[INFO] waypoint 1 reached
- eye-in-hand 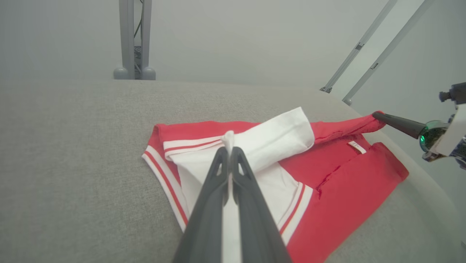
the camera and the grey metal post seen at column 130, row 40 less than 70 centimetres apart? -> Yep
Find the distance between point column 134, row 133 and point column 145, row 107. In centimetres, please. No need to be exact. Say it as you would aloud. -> Five centimetres
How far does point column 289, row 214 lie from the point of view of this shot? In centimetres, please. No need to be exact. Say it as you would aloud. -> Seventeen centimetres
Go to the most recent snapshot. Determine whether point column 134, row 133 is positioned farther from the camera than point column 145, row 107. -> Nope
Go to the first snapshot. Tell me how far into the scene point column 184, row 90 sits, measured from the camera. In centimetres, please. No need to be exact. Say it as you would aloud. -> Thirty-one centimetres
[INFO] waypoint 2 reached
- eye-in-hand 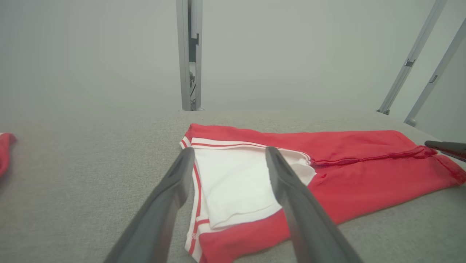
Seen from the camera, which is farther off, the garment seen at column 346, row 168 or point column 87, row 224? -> The garment seen at column 346, row 168
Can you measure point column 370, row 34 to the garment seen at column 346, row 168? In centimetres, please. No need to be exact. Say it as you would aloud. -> Seventy-nine centimetres
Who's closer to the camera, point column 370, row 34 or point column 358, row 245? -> Point column 358, row 245
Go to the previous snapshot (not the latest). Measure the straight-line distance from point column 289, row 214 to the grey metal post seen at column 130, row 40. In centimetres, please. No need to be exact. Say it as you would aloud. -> Fifty-six centimetres
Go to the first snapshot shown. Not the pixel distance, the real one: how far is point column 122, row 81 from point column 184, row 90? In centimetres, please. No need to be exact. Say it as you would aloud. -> Ten centimetres
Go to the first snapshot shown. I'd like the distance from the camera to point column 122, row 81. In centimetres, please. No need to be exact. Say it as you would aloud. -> Twenty-seven centimetres
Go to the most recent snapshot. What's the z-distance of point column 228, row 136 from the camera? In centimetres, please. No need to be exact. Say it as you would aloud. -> Twenty-six centimetres
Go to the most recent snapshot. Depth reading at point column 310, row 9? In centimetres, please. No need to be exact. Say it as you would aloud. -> Sixty-one centimetres
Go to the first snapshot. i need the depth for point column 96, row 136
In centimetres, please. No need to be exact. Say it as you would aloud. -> Eighteen centimetres
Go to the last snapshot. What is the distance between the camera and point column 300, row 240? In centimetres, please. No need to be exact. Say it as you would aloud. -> Six centimetres
